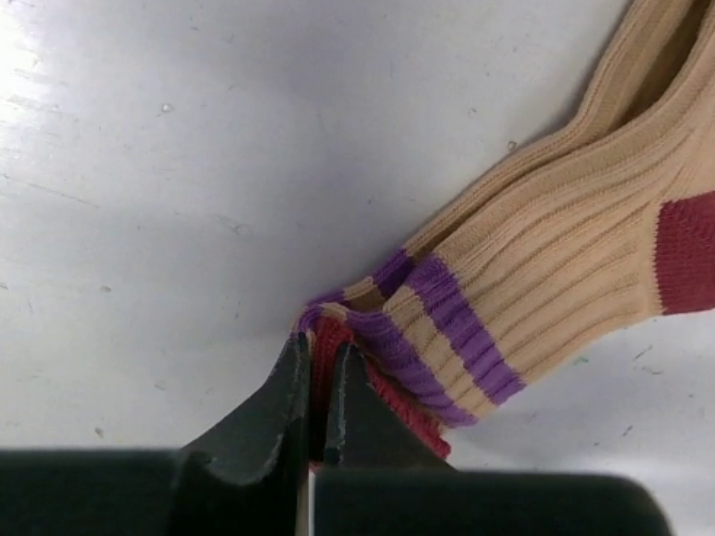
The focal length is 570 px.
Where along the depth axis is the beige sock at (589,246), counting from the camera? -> 17.1 centimeters.
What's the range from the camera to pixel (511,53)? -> 13.9 centimeters.
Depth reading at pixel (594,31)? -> 14.3 centimeters.
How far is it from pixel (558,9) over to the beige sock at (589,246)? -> 6.8 centimeters.
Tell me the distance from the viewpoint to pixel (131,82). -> 11.7 centimeters.
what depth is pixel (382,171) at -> 14.6 centimeters.
